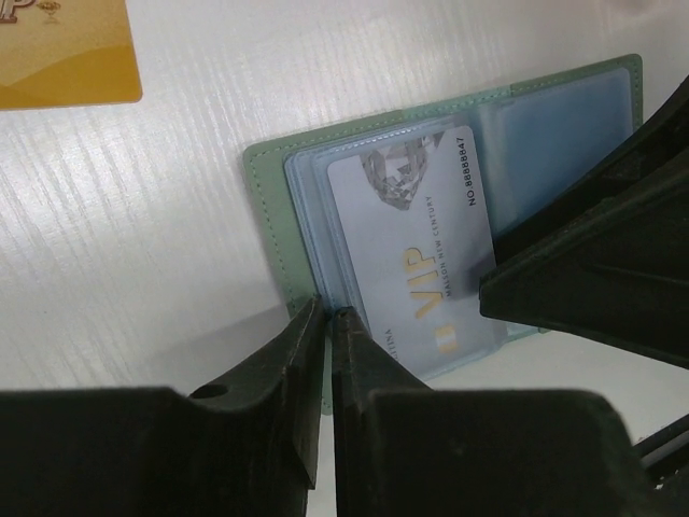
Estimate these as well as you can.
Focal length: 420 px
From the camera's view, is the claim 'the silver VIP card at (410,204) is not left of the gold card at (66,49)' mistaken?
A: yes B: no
B: no
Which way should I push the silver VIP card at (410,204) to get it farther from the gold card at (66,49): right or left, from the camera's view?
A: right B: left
A: right
